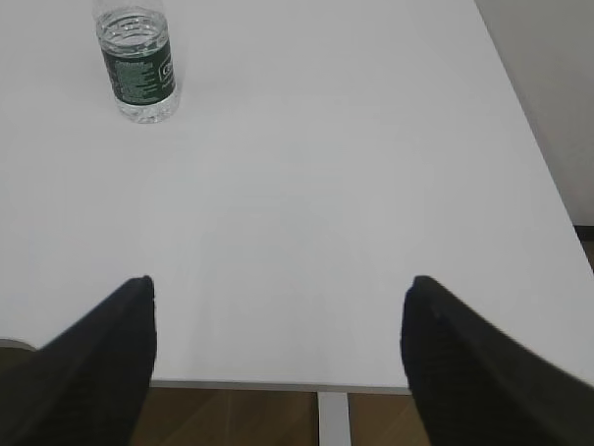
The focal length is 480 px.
> Looking at the image, is the label @ (143, 82) situated on the gripper's left or right?
left
> move needed by the fingertips to reach the bottle @ (128, 11), gripper frame
A rough figure will do. Say it as you would aloud.
left one hundred fifteen millimetres, up forty-four millimetres, forward three hundred twenty-five millimetres
> Measured only along the gripper's pointing direction, how far away from the fingertips is the label @ (143, 82)? A rough figure will do. Say it as you would aloud.
three hundred forty millimetres
